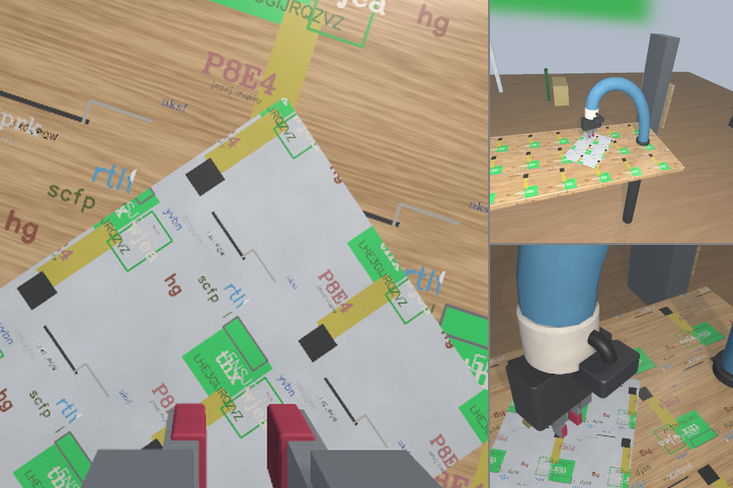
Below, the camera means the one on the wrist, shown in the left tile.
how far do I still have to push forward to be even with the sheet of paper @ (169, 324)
114 millimetres
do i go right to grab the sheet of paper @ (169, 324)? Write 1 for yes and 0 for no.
0
